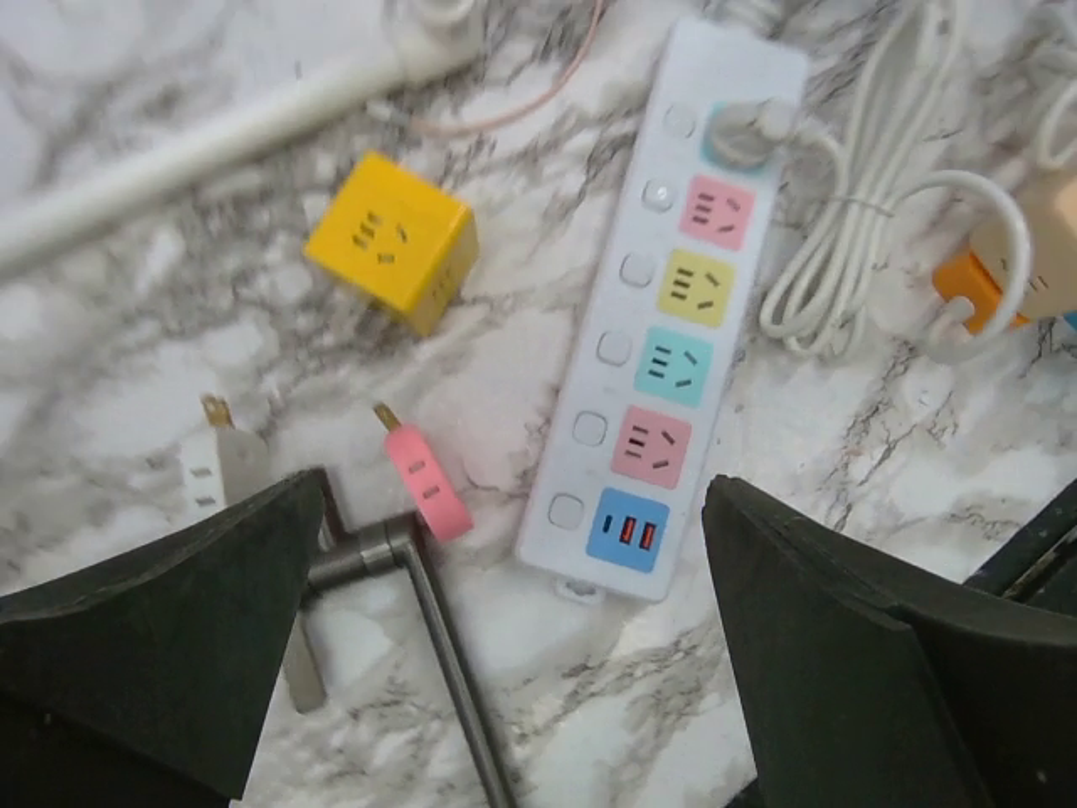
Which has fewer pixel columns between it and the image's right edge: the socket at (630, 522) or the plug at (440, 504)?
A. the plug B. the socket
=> B.
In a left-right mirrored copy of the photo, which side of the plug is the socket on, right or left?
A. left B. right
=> A.
